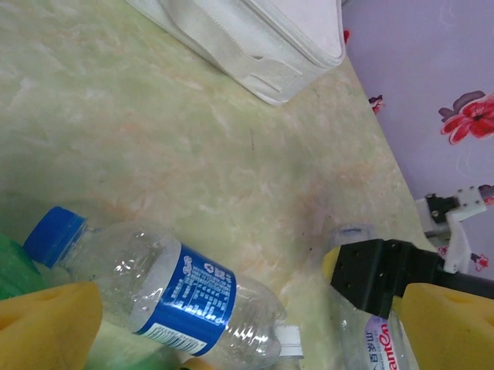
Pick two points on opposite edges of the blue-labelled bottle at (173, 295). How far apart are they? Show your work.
Real span: about 16.5 cm
Opposite edges: (38, 223), (279, 352)
Span in the image = sqrt((279 - 38)^2 + (352 - 223)^2) = 273 px
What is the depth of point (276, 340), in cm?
20.2
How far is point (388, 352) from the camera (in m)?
0.260
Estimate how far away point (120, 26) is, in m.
0.274
